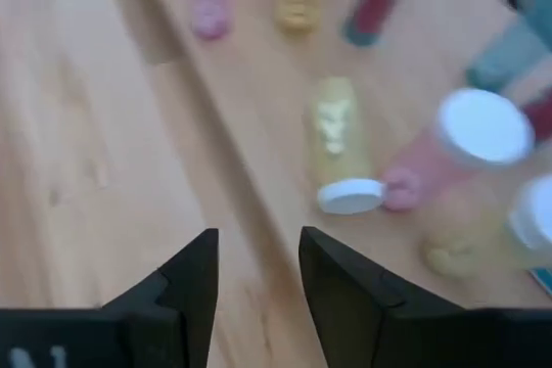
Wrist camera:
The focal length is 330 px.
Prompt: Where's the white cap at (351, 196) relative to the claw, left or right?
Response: right

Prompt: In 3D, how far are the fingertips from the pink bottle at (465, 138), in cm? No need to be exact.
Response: 7

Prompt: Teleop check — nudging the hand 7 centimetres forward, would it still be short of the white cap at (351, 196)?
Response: no

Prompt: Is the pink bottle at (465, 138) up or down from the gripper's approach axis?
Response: up

